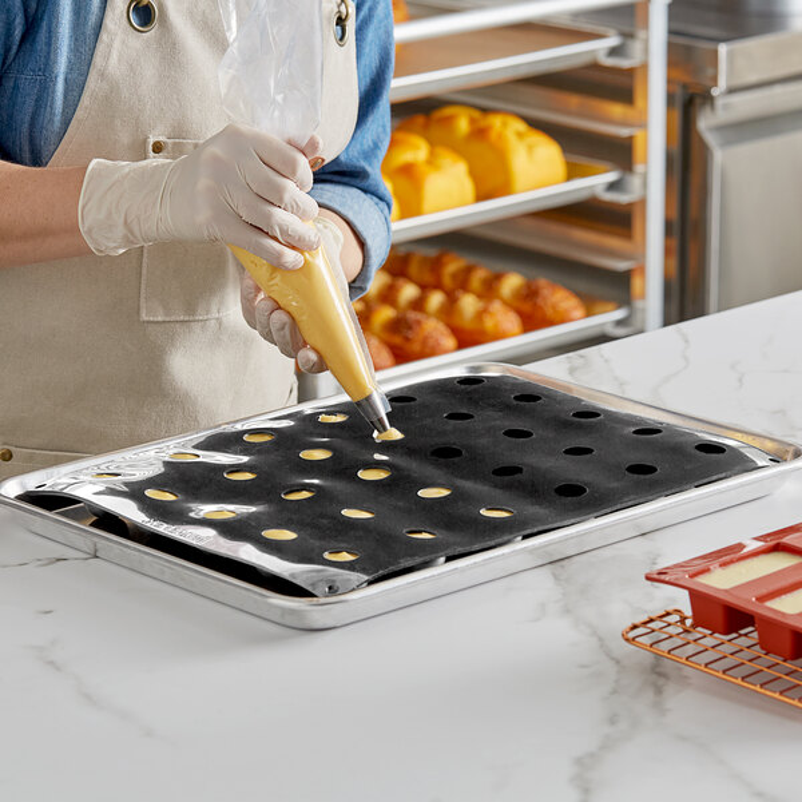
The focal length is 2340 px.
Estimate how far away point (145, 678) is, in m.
1.961
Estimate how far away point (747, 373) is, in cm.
251.3
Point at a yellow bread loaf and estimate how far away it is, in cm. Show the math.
Location: (493, 149)
Opposite edges: (411, 116), (566, 177)
Apparent size = sqrt((566 - 411)**2 + (177 - 116)**2) = 167 px
Real size ~ 27.0 cm
Distance from the camera = focal length * real size / apparent size = 2340 * 27.0 / 167 = 378.3 cm
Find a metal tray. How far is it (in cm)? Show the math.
Location: (513, 205)
Opposite edges: (393, 237), (620, 170)
Apparent size = sqrt((620 - 393)**2 + (237 - 170)**2) = 237 px
Real size ~ 37.9 cm
Distance from the camera = focal length * real size / apparent size = 2340 * 37.9 / 237 = 374.2 cm
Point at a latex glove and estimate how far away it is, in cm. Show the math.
Location: (207, 198)
Opposite edges: (79, 206), (309, 187)
Apparent size = sqrt((309 - 79)**2 + (206 - 187)**2) = 231 px
Real size ~ 22.3 cm
Distance from the camera = focal length * real size / apparent size = 2340 * 22.3 / 231 = 225.9 cm
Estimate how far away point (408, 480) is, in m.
2.186
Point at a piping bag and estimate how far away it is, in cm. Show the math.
Location: (325, 325)
Opposite edges: (235, 246), (389, 428)
Apparent size = sqrt((389 - 235)**2 + (428 - 246)**2) = 238 px
Real size ~ 22.4 cm
Distance from the camera = focal length * real size / apparent size = 2340 * 22.4 / 238 = 220.2 cm
